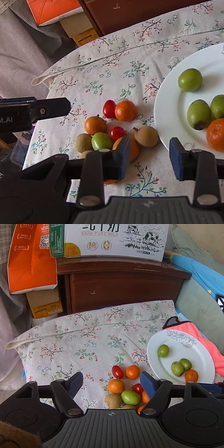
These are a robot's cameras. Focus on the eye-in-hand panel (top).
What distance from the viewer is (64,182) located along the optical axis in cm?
8.3

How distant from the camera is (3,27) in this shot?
0.497 m

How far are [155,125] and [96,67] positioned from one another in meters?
0.210

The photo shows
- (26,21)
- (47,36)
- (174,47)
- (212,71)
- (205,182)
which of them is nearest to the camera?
(205,182)

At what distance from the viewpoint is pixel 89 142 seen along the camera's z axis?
0.879ft

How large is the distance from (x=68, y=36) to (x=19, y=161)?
519 mm

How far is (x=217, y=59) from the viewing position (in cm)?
25.1

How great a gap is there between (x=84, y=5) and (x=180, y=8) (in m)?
0.207

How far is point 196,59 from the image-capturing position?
26.8 cm

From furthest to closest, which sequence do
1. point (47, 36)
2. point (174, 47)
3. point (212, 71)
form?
point (47, 36) > point (174, 47) > point (212, 71)

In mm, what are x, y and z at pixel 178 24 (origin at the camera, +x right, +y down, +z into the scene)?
(124, -168, 342)

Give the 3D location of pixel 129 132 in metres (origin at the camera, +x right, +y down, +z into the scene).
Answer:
(0.023, 0.027, 0.266)

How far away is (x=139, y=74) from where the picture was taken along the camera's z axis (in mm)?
326

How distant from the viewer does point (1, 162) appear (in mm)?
730

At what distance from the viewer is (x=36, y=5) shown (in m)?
0.487

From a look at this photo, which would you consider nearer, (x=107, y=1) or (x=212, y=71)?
(x=212, y=71)

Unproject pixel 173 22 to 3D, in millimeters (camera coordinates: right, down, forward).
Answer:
(113, -171, 343)

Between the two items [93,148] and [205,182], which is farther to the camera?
[93,148]

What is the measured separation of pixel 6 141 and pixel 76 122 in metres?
0.735

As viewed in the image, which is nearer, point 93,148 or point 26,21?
point 93,148

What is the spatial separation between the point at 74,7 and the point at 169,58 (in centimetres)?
31.3

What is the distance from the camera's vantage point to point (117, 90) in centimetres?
32.8

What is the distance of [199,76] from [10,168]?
79.5 cm
